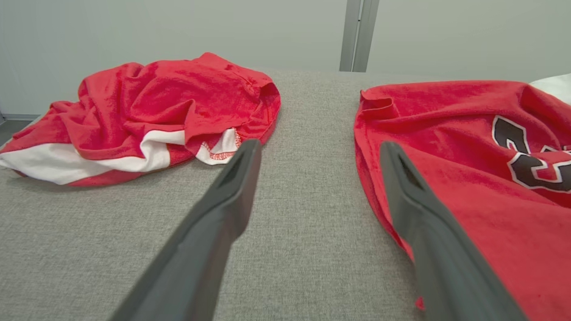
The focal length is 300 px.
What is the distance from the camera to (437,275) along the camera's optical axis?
0.064 meters

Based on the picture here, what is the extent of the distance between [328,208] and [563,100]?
0.262m

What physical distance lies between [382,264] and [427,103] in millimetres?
176

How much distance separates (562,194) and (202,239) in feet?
0.925

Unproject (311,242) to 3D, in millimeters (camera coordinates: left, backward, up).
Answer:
(-18, -213, -57)

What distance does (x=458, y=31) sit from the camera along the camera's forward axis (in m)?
0.687

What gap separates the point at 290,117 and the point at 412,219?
261 millimetres

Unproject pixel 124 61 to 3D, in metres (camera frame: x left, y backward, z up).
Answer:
(0.422, -0.787, 0.260)

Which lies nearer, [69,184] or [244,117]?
[69,184]

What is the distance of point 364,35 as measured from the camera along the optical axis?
2.324ft

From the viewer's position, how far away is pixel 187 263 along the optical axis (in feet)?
0.222

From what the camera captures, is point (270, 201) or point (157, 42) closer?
point (270, 201)

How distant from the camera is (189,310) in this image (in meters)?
0.063

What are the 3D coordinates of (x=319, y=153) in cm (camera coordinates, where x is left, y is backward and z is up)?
(-3.2, -28.1, 0.7)

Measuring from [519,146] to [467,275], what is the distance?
25.4cm

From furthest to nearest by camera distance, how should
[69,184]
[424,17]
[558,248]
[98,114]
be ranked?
[424,17] → [98,114] → [69,184] → [558,248]

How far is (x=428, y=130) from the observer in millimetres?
270

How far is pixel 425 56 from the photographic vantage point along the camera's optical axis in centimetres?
73.2

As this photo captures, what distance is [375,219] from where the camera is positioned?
226 mm

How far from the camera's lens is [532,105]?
249 mm

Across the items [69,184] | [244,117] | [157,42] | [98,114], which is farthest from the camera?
[157,42]

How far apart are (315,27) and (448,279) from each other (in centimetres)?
73.4

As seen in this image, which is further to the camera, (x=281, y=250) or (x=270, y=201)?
(x=270, y=201)
